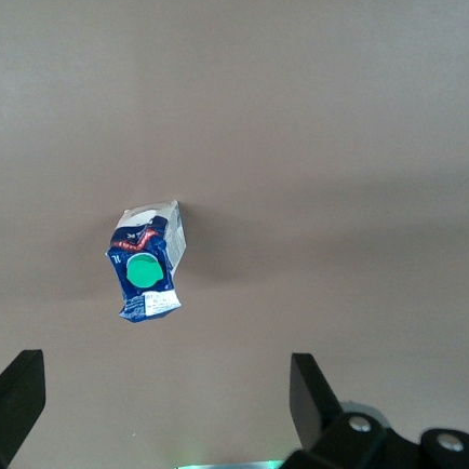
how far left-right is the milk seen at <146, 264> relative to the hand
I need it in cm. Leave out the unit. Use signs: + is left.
+3.7

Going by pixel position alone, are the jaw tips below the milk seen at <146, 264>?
yes

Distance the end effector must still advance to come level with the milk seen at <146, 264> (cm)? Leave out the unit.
23.5

